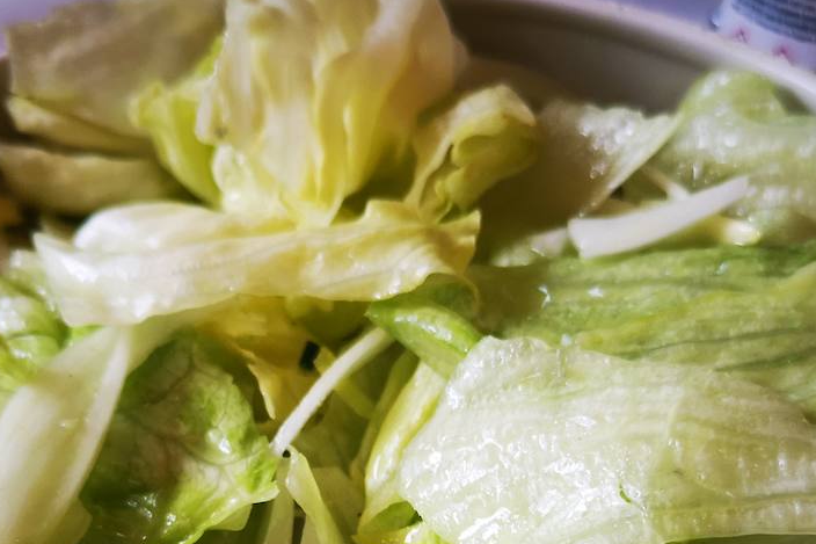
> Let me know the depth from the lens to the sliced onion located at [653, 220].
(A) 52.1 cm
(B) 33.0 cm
B
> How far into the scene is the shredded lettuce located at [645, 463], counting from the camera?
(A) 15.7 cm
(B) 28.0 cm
B
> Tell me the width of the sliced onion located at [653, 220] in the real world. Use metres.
0.006 m
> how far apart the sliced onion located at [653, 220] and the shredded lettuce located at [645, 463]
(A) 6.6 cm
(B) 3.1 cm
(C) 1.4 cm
A
